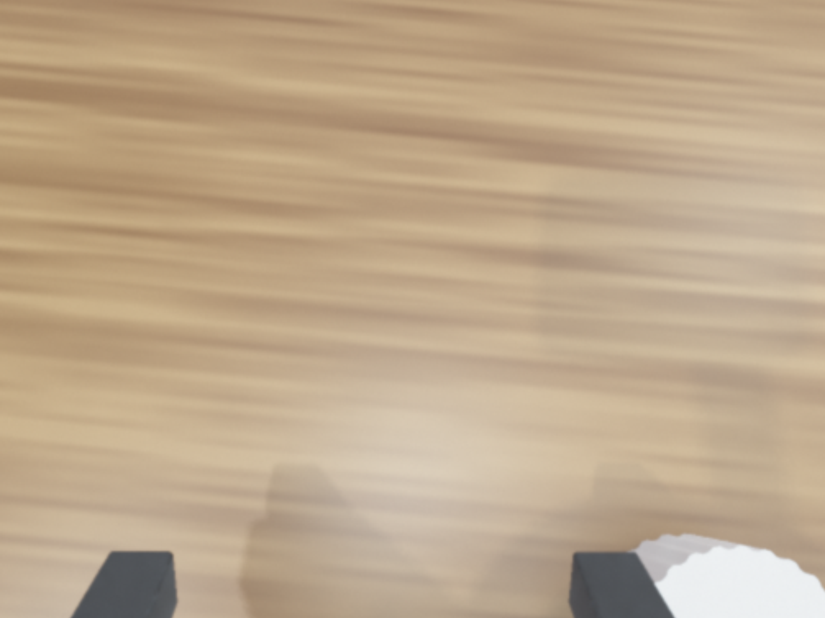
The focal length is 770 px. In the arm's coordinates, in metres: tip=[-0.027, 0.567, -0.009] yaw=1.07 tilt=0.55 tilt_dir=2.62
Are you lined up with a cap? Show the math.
Cap: pixel (747, 602)
Where the gripper would land: (370, 544)
Offset right in the picture ≈ 0.065 m
Offset up in the picture ≈ -0.008 m
Picture right, in the arm's axes = (cos(yaw), sin(yaw)) = (cos(1.07), sin(1.07)) = (0.480, 0.877)
Picture up, in the arm's axes = (-sin(yaw), cos(yaw)) = (-0.877, 0.480)
Move = offset right × picture right + offset up × picture up = 0.065 × (0.480, 0.877) + (-0.008) × (-0.877, 0.480) = (0.038, 0.053) m
New position = tip + move = (-0.027, 0.567) + (0.038, 0.053) = (0.011, 0.620) m
Distance to move = √(0.038² + 0.053²) = 0.065 m
Lined up (within 0.02 m)? 0.065 ≥ 0.02, so no
